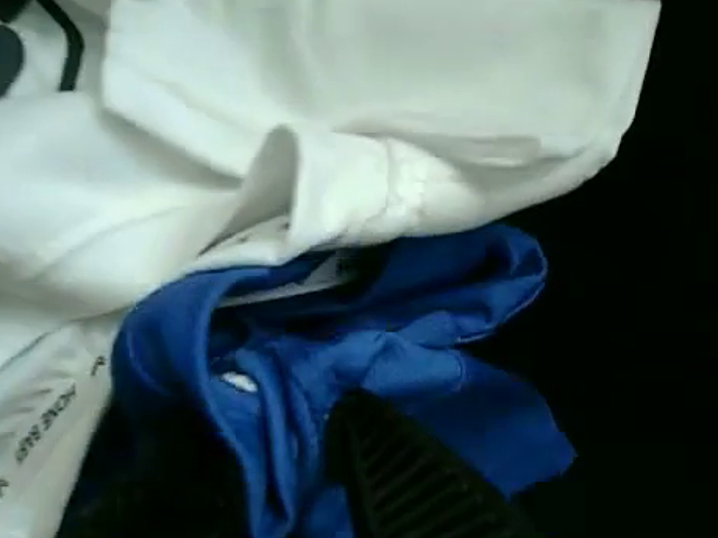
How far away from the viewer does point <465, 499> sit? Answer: Roughly 10cm.
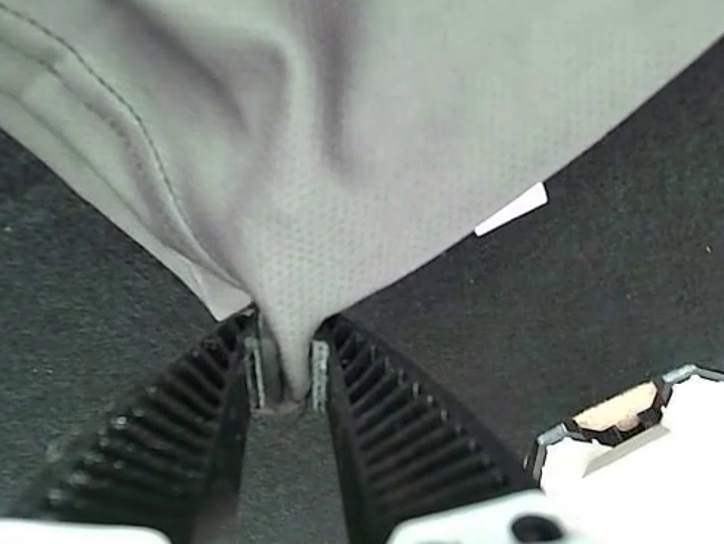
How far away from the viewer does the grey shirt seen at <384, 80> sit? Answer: Roughly 15cm.
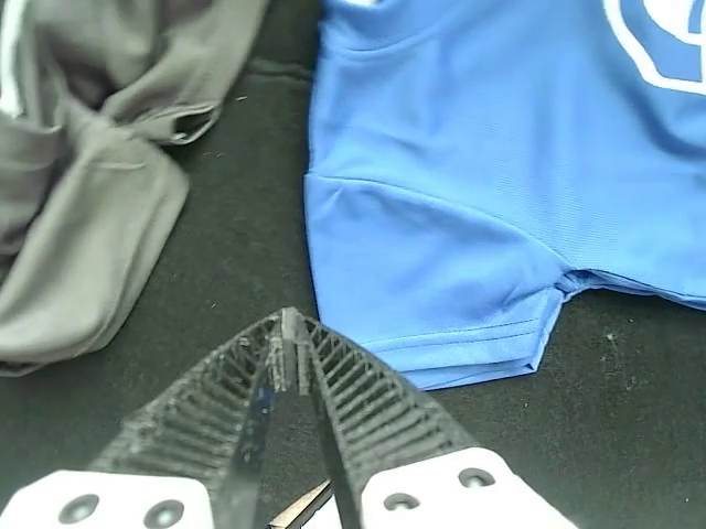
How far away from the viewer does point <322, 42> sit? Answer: Roughly 26cm.
